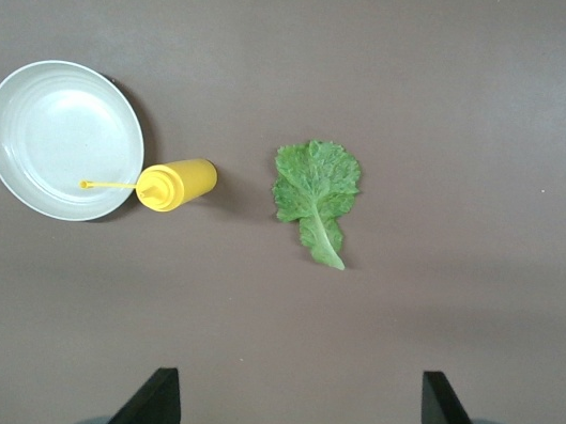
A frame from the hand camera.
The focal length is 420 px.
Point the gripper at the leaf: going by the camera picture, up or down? up
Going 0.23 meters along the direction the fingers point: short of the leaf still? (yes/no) Yes.
